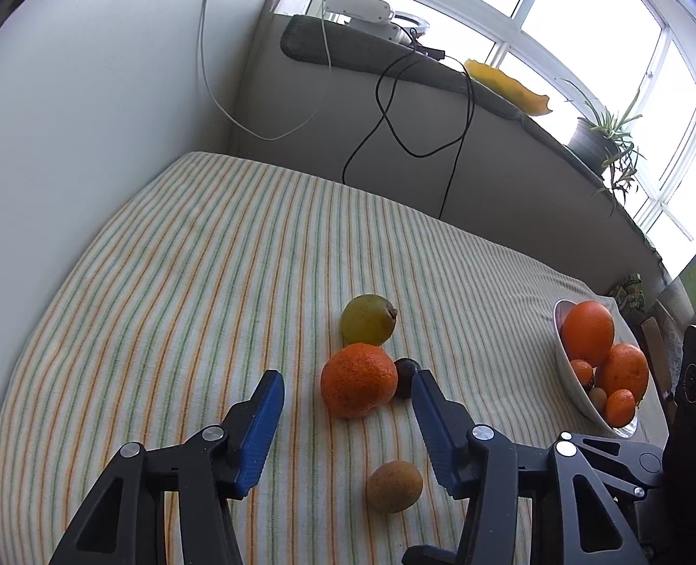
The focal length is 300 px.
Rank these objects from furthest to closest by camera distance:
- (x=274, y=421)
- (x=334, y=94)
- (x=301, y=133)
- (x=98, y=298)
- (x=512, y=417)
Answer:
(x=301, y=133)
(x=334, y=94)
(x=512, y=417)
(x=98, y=298)
(x=274, y=421)

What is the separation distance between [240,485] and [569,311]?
0.357 metres

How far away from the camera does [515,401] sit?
0.188 m

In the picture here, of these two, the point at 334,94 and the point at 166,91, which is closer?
the point at 166,91

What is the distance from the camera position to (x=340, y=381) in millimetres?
130

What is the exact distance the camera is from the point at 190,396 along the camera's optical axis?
0.399 feet

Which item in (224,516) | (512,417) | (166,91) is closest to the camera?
(224,516)

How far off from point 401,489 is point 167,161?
1.151ft

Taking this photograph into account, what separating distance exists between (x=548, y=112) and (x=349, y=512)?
693mm

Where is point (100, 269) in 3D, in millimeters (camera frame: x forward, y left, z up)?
(147, 166, 12)

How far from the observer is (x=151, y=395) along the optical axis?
0.113m

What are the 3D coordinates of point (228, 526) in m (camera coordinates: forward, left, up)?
(0.044, 0.027, -0.053)

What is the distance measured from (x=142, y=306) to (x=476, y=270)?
0.300m

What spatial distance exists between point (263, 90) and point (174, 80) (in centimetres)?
23.2

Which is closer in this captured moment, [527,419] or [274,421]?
[274,421]

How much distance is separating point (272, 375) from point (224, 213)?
162 mm

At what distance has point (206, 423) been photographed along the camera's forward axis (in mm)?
116

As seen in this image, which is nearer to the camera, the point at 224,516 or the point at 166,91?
the point at 224,516

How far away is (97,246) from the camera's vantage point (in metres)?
0.155

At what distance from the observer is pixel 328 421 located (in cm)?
13.9

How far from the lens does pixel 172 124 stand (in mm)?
238

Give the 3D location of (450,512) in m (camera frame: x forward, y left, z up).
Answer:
(0.116, -0.056, -0.124)

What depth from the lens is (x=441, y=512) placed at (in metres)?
0.116
